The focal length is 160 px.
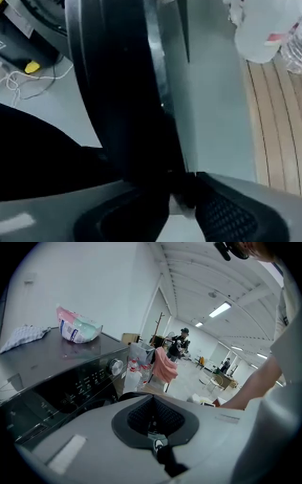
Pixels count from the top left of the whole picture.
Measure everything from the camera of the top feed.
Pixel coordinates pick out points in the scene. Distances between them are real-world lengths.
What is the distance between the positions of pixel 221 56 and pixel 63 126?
0.908m

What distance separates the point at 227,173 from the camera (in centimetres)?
60.3

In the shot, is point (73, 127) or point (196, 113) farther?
point (73, 127)

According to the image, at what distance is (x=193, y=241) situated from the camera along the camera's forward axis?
582mm

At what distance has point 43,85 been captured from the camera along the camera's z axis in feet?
3.023

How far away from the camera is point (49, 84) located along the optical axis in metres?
0.912

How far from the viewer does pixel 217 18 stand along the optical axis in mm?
752

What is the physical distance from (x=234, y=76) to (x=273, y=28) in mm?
287

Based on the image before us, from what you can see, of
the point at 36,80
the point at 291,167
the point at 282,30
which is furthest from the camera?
the point at 36,80

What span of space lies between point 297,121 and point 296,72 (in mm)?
333

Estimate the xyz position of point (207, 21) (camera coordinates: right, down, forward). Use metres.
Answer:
(0.307, -0.572, 0.759)

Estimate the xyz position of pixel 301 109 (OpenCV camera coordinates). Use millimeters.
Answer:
(834, -38, 645)

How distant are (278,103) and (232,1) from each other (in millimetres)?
690

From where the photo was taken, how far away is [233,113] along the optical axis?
2.094 feet

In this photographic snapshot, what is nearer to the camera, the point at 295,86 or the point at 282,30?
the point at 282,30

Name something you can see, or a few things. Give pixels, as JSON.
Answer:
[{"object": "open door", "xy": [123, 22]}]

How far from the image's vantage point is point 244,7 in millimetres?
535

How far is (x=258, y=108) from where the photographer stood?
68.3cm
